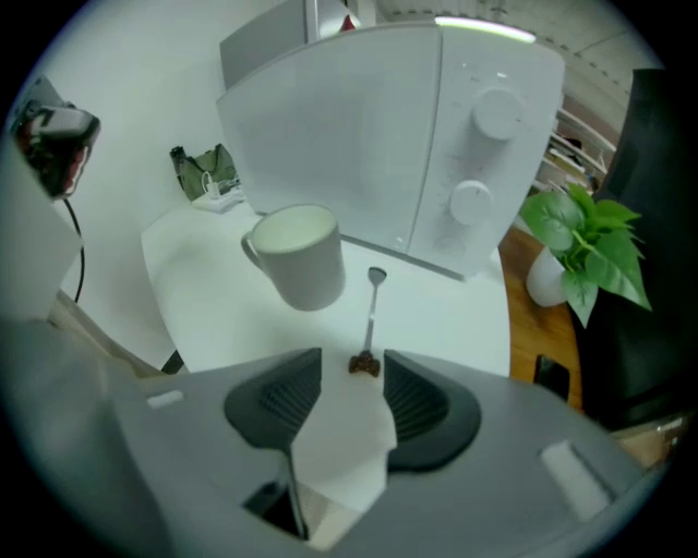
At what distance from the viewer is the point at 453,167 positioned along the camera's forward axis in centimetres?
11.6

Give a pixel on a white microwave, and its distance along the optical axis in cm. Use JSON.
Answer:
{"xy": [436, 143], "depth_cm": 10.9}

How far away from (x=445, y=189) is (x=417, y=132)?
0.058 metres

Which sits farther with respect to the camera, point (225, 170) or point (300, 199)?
point (225, 170)

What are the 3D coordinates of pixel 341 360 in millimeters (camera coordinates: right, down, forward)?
(-8, 84, 150)

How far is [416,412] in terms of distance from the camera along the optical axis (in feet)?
0.215

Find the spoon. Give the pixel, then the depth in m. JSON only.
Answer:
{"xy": [371, 317], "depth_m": 0.177}

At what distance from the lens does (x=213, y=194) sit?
383mm

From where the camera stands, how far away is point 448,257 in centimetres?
18.3

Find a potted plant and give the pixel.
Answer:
[584, 245]

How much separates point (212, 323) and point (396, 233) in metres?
0.268

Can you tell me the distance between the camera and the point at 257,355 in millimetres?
152

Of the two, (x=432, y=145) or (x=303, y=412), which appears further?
(x=432, y=145)

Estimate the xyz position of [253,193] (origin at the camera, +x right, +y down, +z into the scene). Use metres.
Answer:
(-0.199, -0.167, 0.292)

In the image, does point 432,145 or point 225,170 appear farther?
point 225,170

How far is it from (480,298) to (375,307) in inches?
5.57

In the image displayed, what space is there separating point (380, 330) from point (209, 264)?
30.8 cm

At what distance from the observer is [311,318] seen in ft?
0.587

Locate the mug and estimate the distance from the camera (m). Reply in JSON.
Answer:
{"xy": [297, 258], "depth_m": 0.125}

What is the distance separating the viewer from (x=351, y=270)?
0.221 m

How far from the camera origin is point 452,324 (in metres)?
0.165
